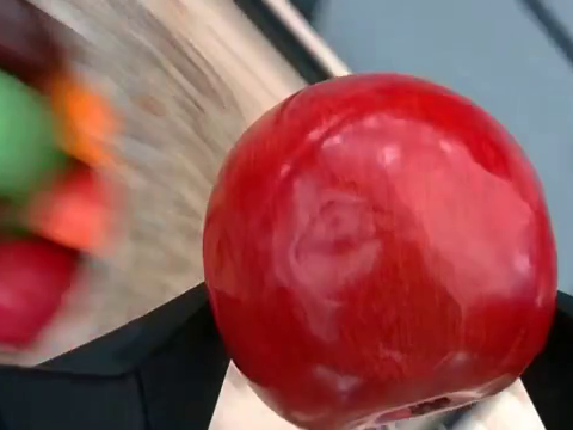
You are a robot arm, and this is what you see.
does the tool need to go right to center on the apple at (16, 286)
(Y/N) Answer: N.
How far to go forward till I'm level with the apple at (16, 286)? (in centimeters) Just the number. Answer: 13.2
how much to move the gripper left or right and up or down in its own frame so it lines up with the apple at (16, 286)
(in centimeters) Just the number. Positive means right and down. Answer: (-22.8, 7.9)
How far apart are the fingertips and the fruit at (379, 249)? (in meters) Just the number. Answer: 0.044
